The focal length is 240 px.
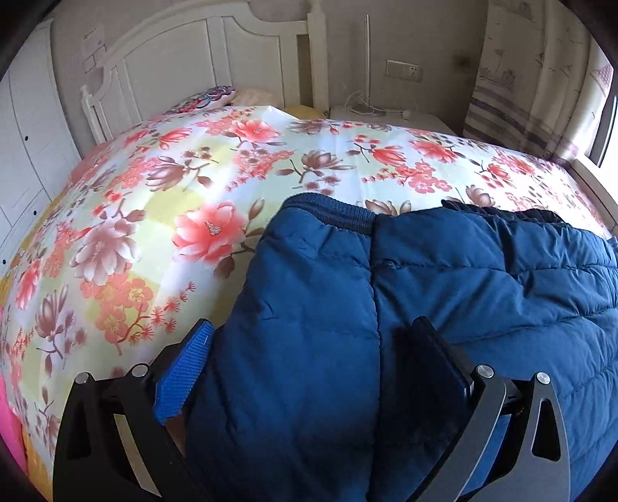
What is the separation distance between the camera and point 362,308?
0.358ft

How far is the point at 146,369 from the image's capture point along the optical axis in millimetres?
64

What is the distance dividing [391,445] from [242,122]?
16.35 inches

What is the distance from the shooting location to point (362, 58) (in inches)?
28.40

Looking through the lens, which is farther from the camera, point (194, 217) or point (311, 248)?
point (194, 217)

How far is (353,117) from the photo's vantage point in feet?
2.577

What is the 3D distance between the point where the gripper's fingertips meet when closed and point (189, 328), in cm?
9.0

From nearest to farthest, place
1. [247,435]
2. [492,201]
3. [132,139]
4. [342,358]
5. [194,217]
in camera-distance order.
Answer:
[247,435]
[342,358]
[194,217]
[492,201]
[132,139]

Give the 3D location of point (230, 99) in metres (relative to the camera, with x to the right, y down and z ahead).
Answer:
(-0.299, -0.583, 0.723)

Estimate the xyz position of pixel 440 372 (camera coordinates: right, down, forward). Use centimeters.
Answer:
(5.1, 4.6, 7.6)

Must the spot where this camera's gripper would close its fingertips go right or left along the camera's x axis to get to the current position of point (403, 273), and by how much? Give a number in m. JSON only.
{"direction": "right", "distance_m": 0.049}

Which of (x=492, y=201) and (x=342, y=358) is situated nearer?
(x=342, y=358)

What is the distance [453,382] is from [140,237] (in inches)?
9.21

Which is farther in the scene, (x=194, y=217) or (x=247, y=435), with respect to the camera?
(x=194, y=217)

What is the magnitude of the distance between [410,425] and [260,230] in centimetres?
18.4

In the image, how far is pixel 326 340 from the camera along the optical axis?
0.100 m

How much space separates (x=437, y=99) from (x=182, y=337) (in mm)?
1223

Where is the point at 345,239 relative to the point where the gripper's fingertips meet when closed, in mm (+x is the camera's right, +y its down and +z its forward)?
(20, -44, 6)

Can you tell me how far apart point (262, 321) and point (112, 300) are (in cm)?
13.4

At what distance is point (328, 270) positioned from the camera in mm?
120

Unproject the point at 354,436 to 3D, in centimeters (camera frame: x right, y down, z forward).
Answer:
(1.8, 7.5, 7.7)

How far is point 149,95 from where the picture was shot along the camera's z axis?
78.2cm

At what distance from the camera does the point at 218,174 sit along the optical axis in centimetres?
24.8

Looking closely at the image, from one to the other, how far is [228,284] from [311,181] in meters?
0.148

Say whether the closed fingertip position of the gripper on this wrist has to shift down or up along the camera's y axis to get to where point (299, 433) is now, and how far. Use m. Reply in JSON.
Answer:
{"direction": "down", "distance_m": 0.037}

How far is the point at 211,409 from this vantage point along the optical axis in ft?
0.257

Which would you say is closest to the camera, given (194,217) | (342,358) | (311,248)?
(342,358)
